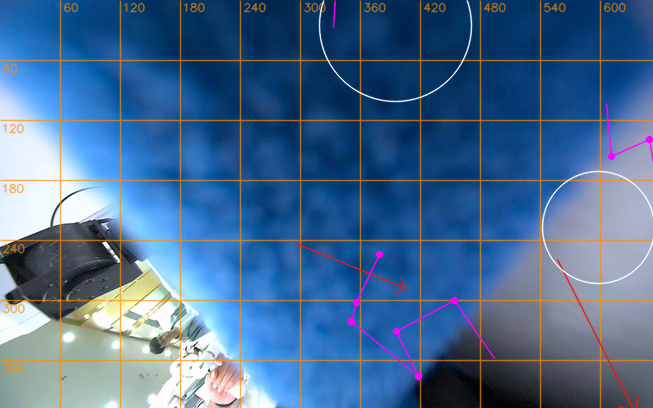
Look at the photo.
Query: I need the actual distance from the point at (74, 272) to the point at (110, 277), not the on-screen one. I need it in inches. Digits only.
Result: 1.4
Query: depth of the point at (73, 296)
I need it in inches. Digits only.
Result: 9.6
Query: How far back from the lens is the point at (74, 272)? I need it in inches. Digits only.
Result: 9.7
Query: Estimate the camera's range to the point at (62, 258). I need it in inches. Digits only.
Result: 9.8
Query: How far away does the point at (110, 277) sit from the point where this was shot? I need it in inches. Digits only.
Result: 11.0
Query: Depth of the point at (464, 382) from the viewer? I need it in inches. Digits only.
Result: 3.1
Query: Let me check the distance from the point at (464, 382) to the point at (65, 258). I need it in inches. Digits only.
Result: 14.7
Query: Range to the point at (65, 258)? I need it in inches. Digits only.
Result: 9.9
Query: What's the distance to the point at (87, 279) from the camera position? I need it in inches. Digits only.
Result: 10.0
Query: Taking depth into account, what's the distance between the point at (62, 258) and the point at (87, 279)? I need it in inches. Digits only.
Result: 1.3
